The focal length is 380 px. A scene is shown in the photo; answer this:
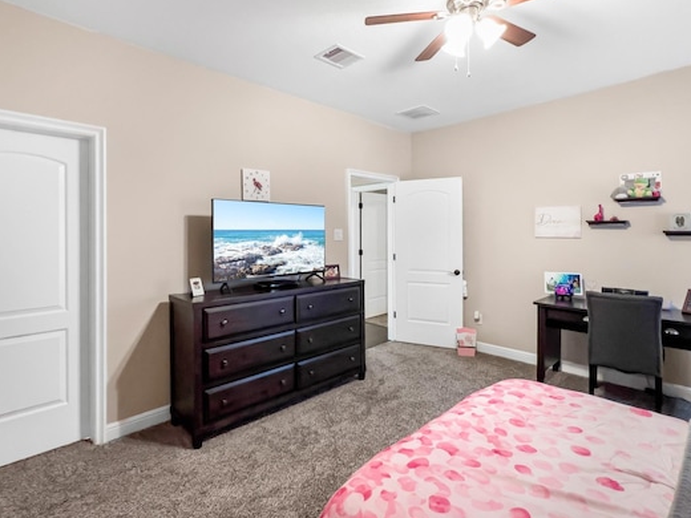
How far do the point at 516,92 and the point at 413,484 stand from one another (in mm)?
3567

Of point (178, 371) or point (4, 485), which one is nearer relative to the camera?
point (4, 485)

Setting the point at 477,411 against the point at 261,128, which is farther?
the point at 261,128

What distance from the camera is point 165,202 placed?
8.98ft

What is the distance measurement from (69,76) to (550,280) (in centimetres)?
432

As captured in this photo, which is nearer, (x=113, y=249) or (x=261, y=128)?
(x=113, y=249)

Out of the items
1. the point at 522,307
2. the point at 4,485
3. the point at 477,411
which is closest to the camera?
the point at 477,411

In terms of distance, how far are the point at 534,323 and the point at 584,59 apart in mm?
2457

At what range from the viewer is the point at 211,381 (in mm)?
2508

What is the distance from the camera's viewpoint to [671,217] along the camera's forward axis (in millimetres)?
3183

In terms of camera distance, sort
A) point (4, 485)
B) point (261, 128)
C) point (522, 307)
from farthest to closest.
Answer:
point (522, 307) → point (261, 128) → point (4, 485)

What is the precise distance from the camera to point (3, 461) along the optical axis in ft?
7.28

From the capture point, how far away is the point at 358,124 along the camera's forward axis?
423 cm

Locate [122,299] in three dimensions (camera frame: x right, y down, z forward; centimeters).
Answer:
(-153, 27, 255)

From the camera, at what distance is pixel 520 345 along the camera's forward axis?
4.14m

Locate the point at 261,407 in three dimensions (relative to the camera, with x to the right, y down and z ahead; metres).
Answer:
(-0.62, 1.08, 2.78)

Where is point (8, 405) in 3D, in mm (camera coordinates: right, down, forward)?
(-2018, 875, 2229)

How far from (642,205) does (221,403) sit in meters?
3.78

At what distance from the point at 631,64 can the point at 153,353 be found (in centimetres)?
427

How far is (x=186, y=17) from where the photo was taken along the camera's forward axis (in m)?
2.25

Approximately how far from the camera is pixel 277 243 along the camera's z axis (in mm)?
3159

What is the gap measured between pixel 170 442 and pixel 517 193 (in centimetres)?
390

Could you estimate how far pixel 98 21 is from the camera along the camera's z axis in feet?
7.46
